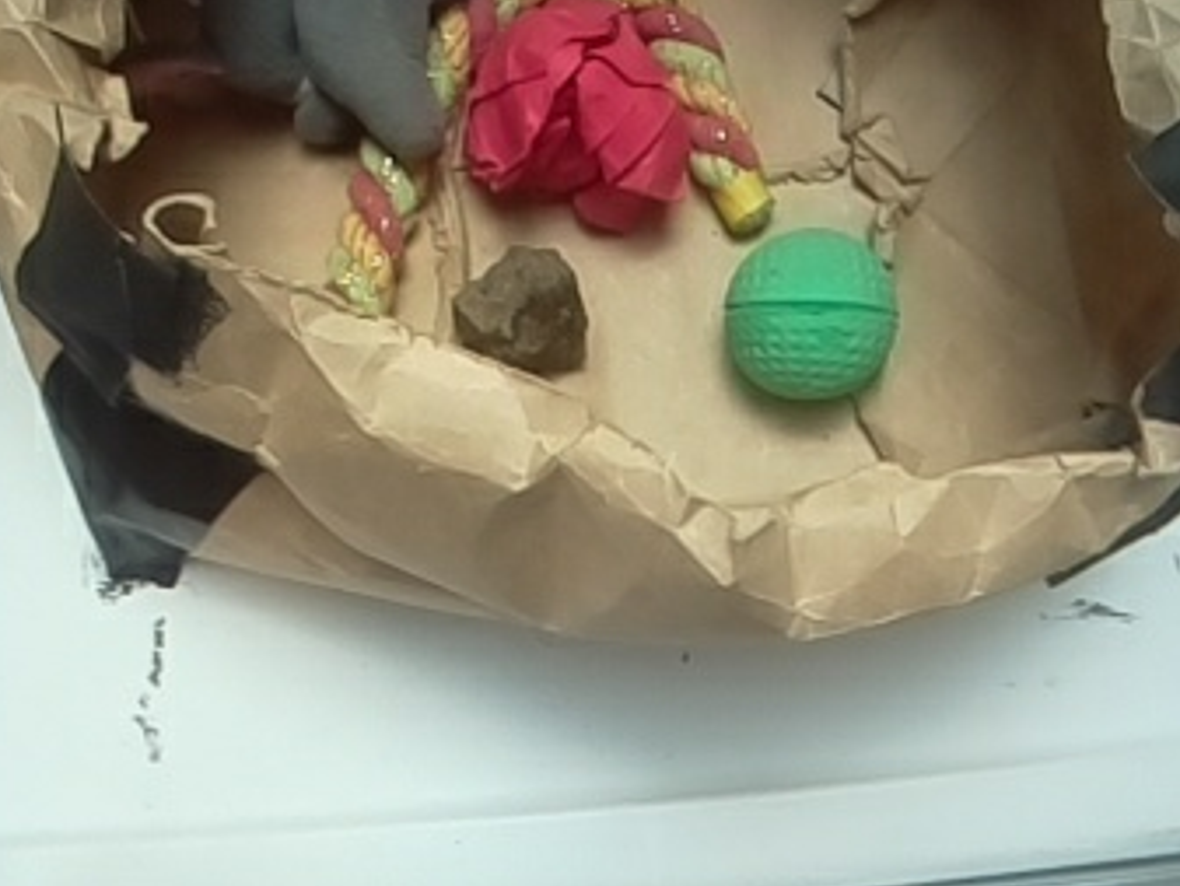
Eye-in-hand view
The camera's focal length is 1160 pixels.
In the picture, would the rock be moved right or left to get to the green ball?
Right.
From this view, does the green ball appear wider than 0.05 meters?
No.
